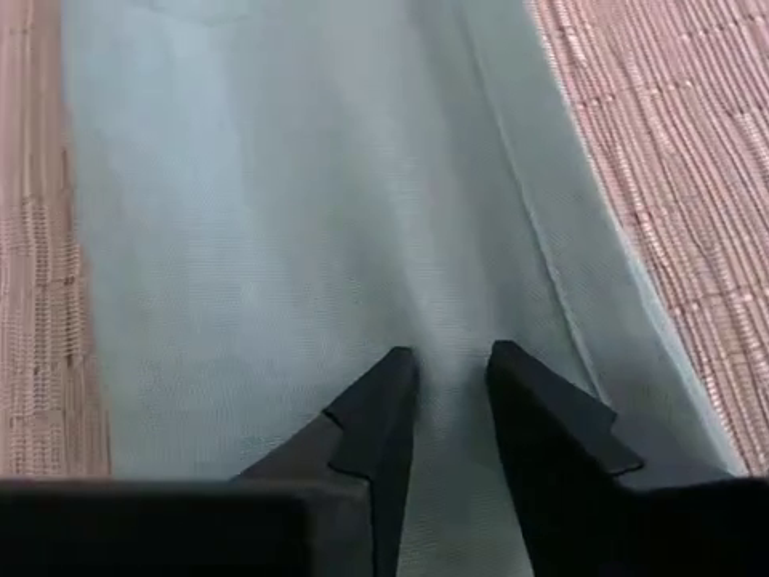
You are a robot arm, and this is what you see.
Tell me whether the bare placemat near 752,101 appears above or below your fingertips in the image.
The bare placemat near 752,101 appears above the fingertips in the image.

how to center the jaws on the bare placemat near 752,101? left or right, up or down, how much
2.7 inches right and 2.1 inches up to line up with the bare placemat near 752,101.

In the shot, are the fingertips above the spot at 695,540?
Yes.

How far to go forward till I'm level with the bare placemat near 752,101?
1.5 inches in the pointing direction.

